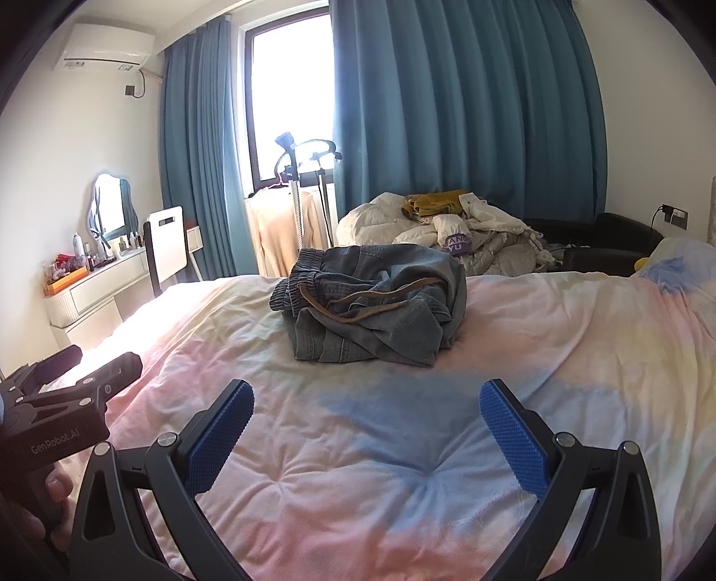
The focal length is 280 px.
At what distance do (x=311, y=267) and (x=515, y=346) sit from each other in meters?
0.377

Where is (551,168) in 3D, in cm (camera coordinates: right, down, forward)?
(110.8, -77.9, 119.9)

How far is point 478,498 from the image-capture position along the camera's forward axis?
0.193m

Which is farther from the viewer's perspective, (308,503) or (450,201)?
(450,201)

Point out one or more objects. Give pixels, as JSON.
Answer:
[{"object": "black seat", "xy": [609, 250]}]

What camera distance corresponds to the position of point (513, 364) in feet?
1.142

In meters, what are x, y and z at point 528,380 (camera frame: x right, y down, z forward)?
(0.225, 0.110, 0.317)

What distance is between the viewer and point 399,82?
3.689 ft

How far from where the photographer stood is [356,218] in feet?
3.806

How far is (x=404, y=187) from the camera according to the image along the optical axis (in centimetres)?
141.1

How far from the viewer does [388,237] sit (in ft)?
3.670

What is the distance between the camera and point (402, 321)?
364 mm

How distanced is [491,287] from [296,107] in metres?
1.650

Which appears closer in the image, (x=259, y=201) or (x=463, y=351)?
(x=463, y=351)

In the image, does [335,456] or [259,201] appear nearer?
[335,456]

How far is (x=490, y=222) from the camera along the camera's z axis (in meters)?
0.989

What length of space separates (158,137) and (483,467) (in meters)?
2.473

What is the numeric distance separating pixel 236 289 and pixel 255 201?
0.818m
